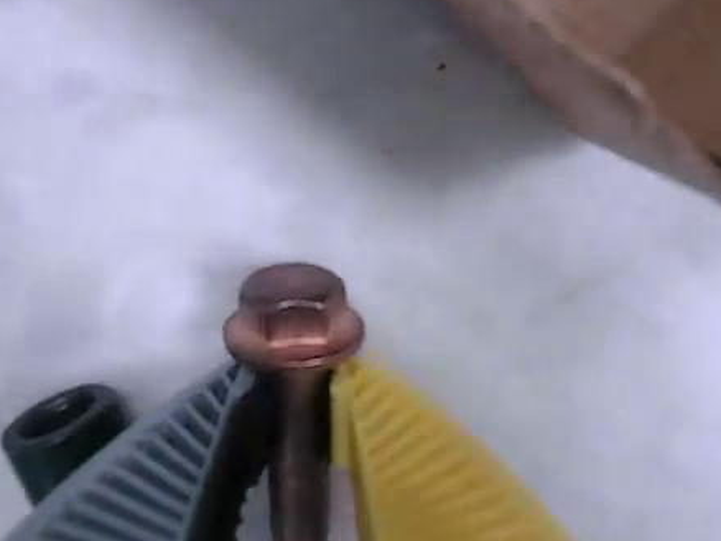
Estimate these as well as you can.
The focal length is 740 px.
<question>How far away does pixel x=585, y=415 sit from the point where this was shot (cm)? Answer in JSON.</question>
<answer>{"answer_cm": 12.3}</answer>
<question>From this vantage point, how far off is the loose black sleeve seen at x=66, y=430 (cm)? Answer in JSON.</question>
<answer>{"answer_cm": 10.8}</answer>
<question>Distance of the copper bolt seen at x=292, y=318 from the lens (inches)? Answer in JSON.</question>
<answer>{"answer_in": 4.2}</answer>
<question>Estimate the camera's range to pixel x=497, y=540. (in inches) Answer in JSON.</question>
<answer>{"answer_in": 3.4}</answer>
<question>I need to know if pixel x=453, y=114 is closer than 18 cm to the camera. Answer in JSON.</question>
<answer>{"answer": true}</answer>
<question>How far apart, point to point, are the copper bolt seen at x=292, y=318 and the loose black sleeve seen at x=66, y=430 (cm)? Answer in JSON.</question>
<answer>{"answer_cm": 3.7}</answer>
